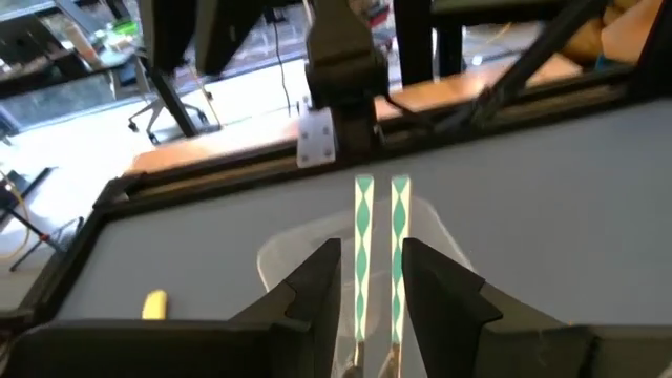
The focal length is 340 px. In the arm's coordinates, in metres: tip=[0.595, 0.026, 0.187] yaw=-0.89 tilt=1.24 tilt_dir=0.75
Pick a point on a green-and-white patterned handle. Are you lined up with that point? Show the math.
Green-and-white patterned handle: pixel (362, 293)
Where the gripper would land if lowered straight down: below the image
Gap right in the image ≈ -0.019 m
Gap up in the image ≈ 0.066 m
Image right, in the arm's axes = (cos(yaw), sin(yaw)) = (cos(-0.89), sin(-0.89)) = (0.629, -0.777)
Image up, in the arm's axes = (-sin(yaw), cos(yaw)) = (0.777, 0.629)
Move = gap right * image right + gap up * image up = -0.019 * (0.629, -0.777) + 0.066 * (0.777, 0.629) = (0.039, 0.056) m
New position = tip + move = (0.595, 0.026) + (0.039, 0.056) = (0.634, 0.082) m
Length of the move = sqrt(0.039^2 + 0.056^2) = 0.068 m
Lined up (within 0.02 m)? 0.068 >= 0.02, so no
